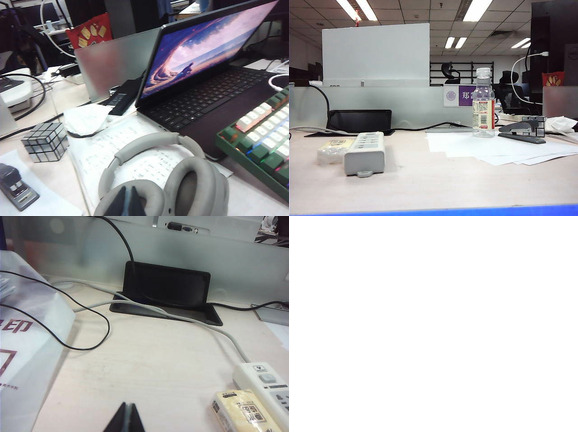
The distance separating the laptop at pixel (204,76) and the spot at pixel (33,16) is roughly 387.2 centimeters.
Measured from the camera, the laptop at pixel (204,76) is 60.0 centimeters away.
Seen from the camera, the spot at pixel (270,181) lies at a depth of 26.1 centimeters.
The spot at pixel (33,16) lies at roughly 354.8 centimeters from the camera.
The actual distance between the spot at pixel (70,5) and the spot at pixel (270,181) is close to 78.7 centimeters.
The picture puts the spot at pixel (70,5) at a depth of 74.6 centimeters.
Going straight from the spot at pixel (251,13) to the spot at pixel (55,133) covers 48.0 centimeters.
